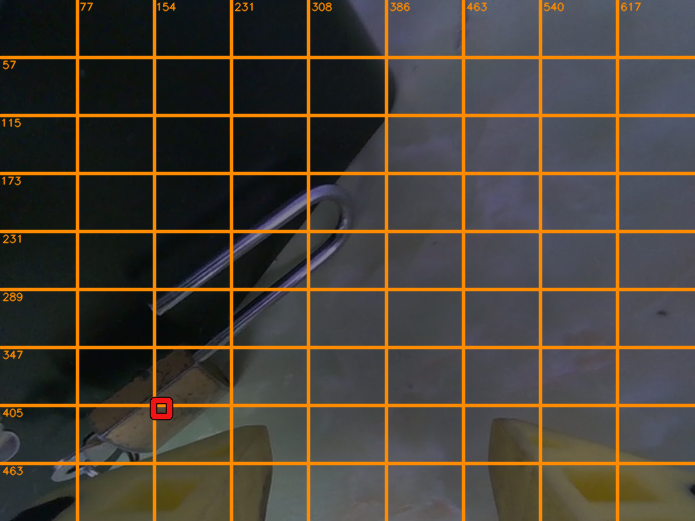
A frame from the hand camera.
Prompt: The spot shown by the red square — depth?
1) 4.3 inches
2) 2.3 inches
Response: 1)

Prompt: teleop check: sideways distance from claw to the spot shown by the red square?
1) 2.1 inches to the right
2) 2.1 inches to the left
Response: 2)

